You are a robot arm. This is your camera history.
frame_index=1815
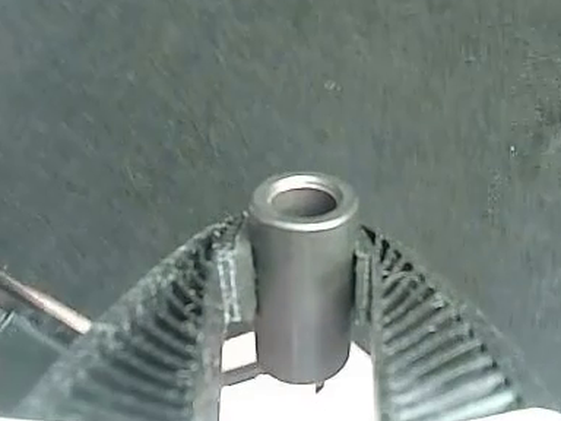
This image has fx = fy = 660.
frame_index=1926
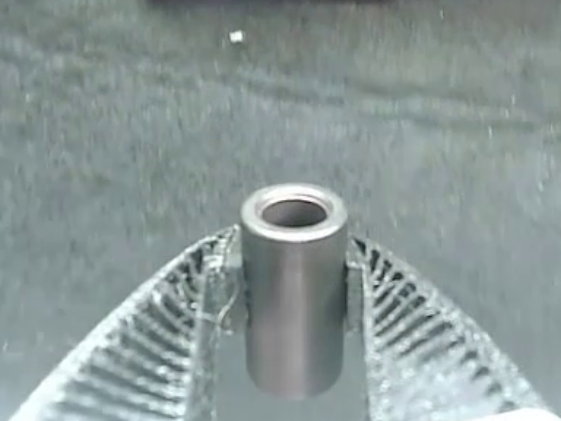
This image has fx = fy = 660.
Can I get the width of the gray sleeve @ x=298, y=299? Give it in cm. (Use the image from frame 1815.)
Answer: 1.8
